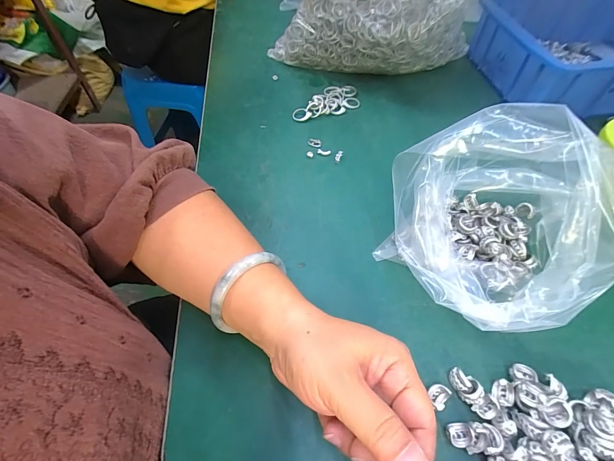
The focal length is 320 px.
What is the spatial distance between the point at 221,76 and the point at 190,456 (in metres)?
0.475

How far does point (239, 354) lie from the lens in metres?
0.257

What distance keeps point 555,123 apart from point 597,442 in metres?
0.212

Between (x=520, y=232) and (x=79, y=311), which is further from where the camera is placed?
(x=520, y=232)

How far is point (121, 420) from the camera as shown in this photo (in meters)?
0.187

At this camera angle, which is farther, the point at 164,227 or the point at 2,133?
the point at 164,227

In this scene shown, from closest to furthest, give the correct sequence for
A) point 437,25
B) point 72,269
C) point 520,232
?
point 72,269
point 520,232
point 437,25

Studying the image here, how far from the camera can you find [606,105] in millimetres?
421

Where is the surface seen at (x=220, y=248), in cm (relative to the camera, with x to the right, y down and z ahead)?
(-6.6, 1.3, 24.0)

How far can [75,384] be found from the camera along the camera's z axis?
166 mm

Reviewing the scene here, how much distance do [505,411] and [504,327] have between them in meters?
0.062

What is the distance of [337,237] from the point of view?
0.321m

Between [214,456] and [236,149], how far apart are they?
0.306m

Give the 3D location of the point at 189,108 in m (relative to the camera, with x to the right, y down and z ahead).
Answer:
(-0.360, -0.372, 0.947)

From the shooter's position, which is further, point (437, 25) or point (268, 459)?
point (437, 25)

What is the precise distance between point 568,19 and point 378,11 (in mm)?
364

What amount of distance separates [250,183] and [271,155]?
2.00 inches

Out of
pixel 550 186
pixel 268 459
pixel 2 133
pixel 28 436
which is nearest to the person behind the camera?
pixel 28 436

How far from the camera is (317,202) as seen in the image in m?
0.345

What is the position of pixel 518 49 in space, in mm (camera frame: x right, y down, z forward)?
(279, -240, 419)

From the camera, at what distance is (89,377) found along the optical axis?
0.572ft

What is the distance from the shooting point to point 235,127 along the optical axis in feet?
1.358

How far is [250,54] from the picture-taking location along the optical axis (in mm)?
518
